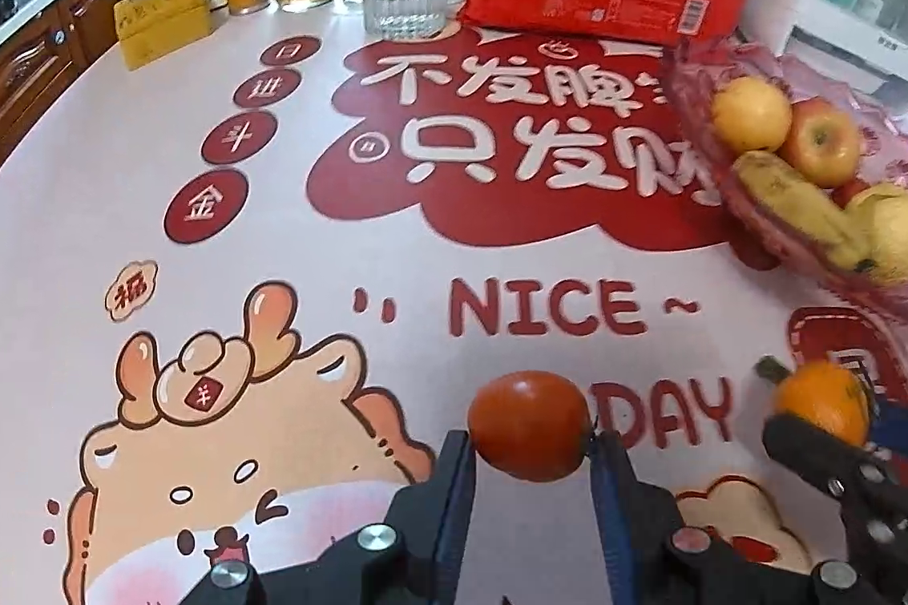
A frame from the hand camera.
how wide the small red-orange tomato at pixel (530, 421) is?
2.8 centimetres
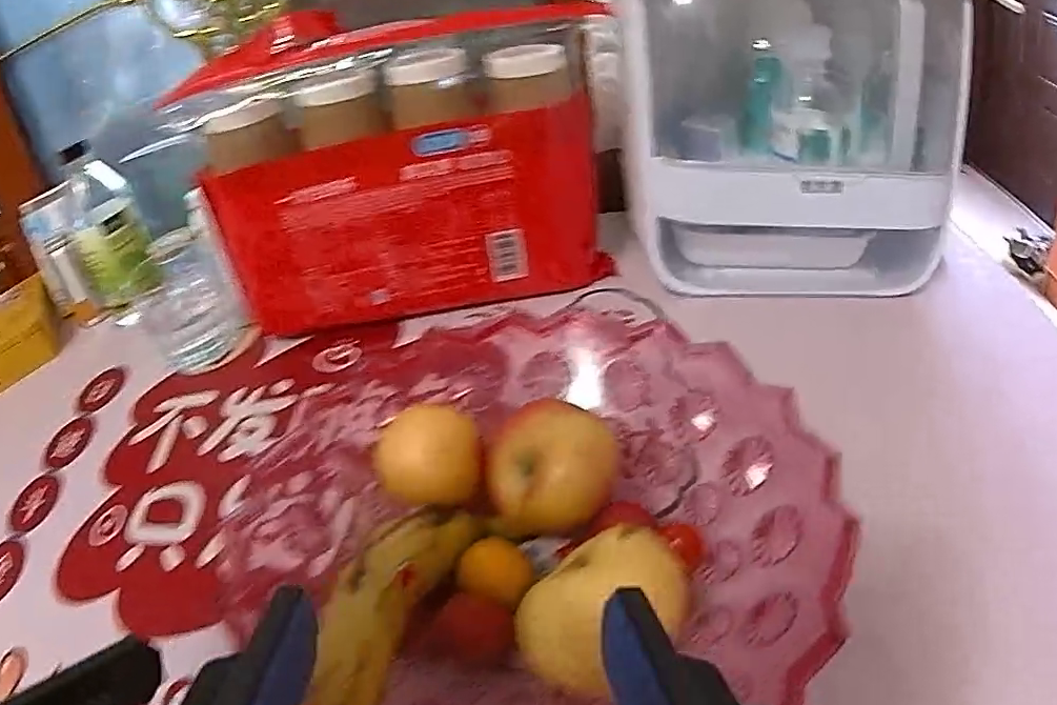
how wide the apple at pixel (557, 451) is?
6.2 centimetres
